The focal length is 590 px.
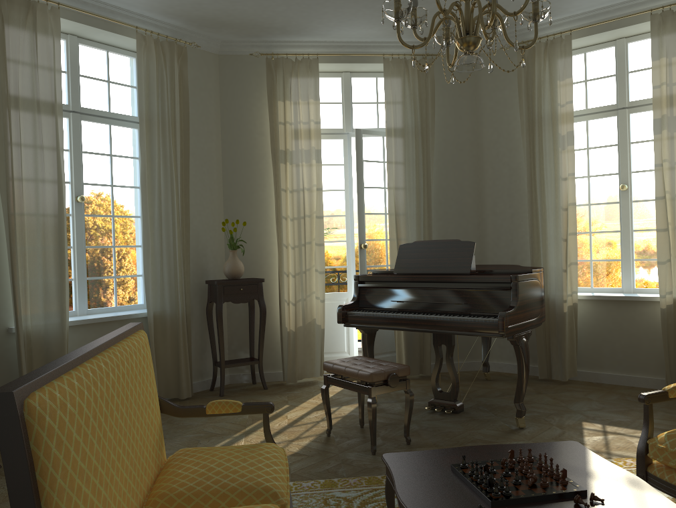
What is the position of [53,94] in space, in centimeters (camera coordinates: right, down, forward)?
(-225, -126, 470)

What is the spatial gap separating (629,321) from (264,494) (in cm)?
471

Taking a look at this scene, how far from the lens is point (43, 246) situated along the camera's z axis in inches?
183

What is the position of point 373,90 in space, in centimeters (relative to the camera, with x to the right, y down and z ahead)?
(41, -186, 679)

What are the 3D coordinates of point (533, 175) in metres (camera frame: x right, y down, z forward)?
(1.98, -0.79, 6.01)

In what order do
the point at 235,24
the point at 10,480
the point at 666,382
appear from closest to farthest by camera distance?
1. the point at 10,480
2. the point at 666,382
3. the point at 235,24

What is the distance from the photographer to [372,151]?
21.6 feet

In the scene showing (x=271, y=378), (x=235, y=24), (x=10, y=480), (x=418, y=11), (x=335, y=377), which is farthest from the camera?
(x=271, y=378)

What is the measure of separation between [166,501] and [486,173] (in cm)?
532

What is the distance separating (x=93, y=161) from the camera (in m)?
5.52

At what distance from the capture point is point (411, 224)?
250 inches

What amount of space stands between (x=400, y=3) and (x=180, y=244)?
3748 millimetres

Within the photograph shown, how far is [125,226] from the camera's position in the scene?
576cm

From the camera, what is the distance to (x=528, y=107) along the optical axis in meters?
6.01

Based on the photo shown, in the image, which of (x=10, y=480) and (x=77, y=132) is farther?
(x=77, y=132)

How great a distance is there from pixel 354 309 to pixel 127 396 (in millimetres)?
3249

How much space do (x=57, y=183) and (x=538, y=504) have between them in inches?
165

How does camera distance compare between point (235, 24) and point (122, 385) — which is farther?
point (235, 24)

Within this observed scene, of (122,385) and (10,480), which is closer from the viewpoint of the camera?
(10,480)

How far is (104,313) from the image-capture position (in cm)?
555

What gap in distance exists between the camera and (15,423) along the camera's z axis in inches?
51.3

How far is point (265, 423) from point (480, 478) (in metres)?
0.98

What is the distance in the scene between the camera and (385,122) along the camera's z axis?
268 inches
